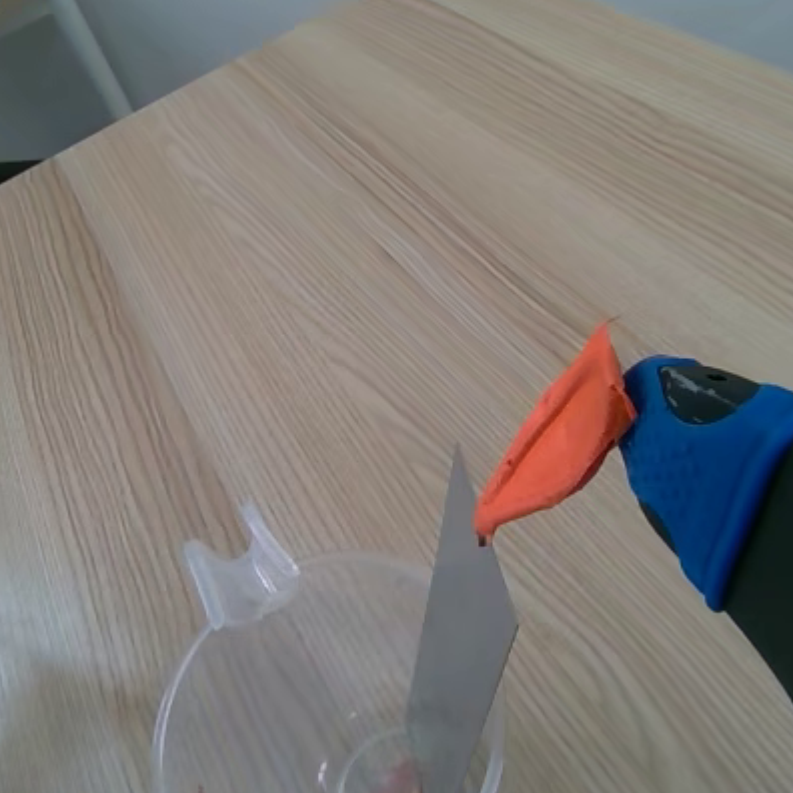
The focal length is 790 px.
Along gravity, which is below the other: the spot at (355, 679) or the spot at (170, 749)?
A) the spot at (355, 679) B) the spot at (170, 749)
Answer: A
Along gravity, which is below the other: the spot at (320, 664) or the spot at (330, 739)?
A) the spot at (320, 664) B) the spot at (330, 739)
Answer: B
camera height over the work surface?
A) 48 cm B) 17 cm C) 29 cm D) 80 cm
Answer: C
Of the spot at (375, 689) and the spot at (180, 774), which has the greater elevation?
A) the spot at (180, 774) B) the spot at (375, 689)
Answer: A
